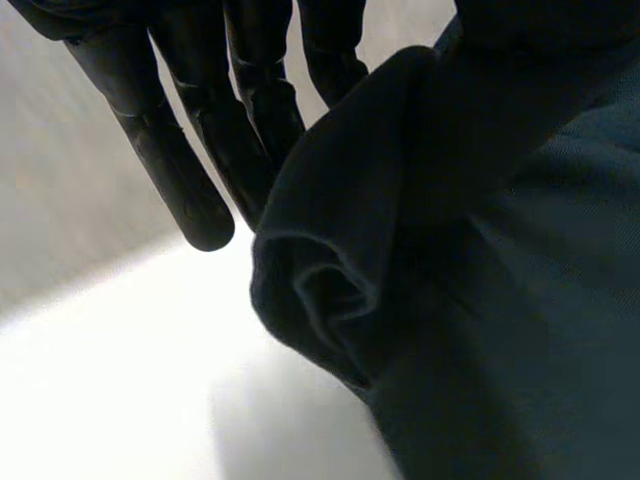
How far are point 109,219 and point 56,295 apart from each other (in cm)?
12.8

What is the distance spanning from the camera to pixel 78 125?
1.683 feet

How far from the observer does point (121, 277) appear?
0.55 meters

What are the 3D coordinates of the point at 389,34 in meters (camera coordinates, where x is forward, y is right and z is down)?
(0.634, 0.108, -0.319)

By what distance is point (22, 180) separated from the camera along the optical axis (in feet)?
1.67

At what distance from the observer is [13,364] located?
43.8 centimetres

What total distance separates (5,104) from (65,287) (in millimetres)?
247

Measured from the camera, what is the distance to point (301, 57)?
1.947 feet

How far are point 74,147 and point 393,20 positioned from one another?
19.49 inches

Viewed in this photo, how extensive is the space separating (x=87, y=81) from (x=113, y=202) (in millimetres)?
156

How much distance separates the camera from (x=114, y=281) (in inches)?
21.29

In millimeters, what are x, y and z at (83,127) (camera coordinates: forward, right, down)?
(516, -302, -144)

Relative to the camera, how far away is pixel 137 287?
50.7 cm

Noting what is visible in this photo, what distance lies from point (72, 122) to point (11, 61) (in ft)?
0.28

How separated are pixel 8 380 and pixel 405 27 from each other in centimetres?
69.8

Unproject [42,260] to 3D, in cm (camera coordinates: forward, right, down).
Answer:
(54.8, -37.8, 2.8)

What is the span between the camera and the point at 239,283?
45.2 centimetres

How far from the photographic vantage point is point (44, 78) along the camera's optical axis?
0.48m
